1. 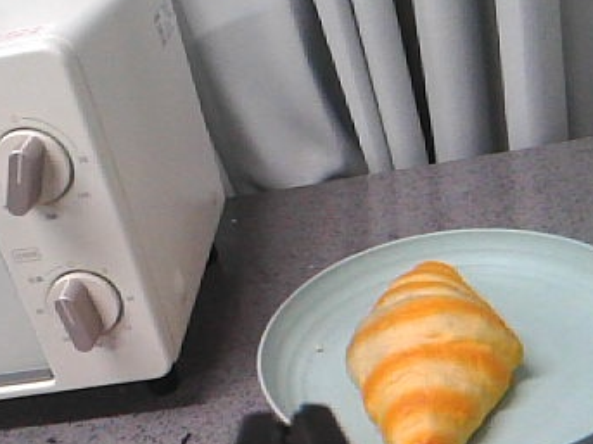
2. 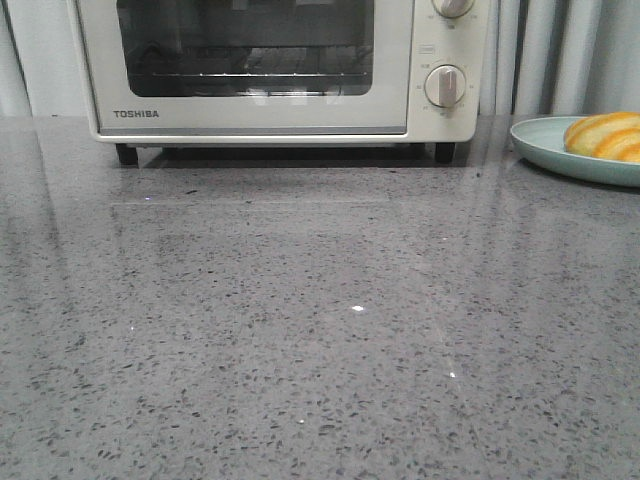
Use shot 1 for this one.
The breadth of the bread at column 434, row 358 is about 76mm.
